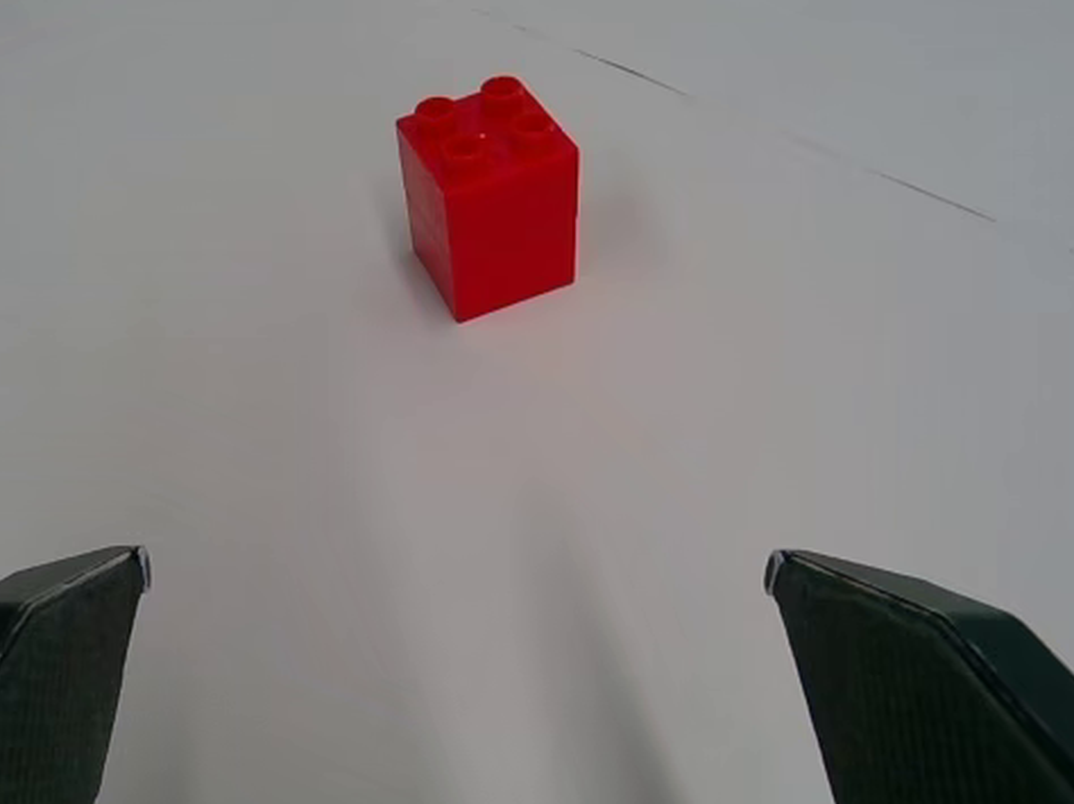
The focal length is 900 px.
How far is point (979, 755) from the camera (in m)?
0.07
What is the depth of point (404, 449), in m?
0.20
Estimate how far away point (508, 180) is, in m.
0.19
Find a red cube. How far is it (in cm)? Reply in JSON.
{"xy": [490, 166], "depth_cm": 19.3}
